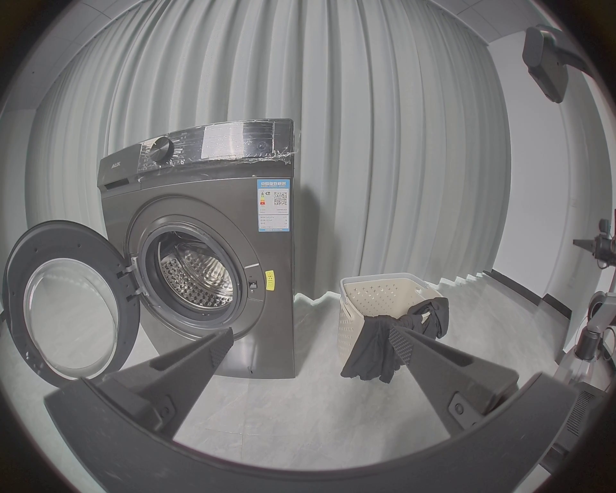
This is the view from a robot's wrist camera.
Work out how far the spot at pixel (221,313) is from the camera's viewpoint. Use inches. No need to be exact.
about 18 inches

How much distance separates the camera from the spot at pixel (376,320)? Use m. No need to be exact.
about 0.43 metres

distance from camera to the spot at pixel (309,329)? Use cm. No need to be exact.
about 84 centimetres

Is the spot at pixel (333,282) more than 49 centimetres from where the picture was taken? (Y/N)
Y

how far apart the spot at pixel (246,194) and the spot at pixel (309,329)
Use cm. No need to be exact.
about 77 centimetres

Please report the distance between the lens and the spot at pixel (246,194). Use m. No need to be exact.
about 0.33 metres

